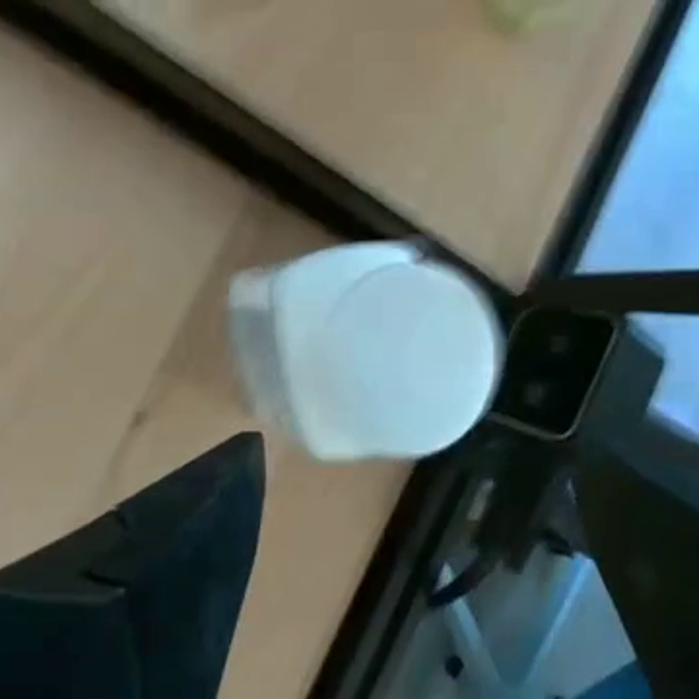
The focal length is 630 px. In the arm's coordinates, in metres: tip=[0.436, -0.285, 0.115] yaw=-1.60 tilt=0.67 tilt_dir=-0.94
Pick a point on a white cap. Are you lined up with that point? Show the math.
White cap: at (373, 350)
Where the gripper would land, going straight down: (326, 448)
Offset right in the image: about 0.005 m
Offset up in the image: about 0.021 m
Image right, in the arm's axes = (cos(yaw), sin(yaw)) = (cos(-1.60), sin(-1.60)) = (-0.029, -1.000)
Image up, in the arm's axes = (-sin(yaw), cos(yaw)) = (1.000, -0.029)
Move = offset right * image right + offset up * image up = 0.005 * (-0.029, -1.000) + 0.021 * (1.000, -0.029) = (0.021, -0.006) m
New position = tip + move = (0.436, -0.285) + (0.021, -0.006) = (0.457, -0.291) m
Distance to move = sqrt(0.021^2 + (-0.006)^2) = 0.022 m
Lined up (within 0.02 m)? 0.022 >= 0.02, so no
